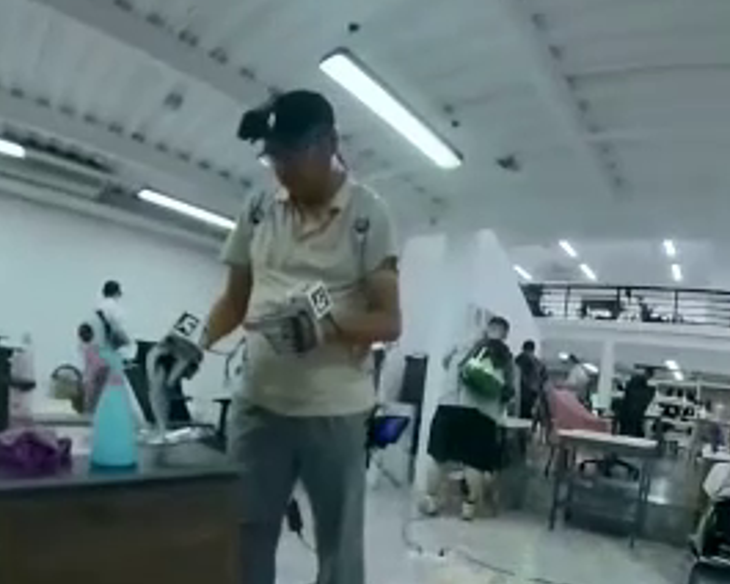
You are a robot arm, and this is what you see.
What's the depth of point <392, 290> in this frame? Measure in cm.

Depth: 120.4 cm.

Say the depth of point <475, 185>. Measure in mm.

I'd estimate 3903 mm.

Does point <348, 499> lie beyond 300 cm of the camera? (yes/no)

No.

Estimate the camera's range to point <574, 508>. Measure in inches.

Around 104.3 in.

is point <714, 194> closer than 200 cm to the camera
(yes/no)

No.

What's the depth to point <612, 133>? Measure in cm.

It's 246.9 cm away.

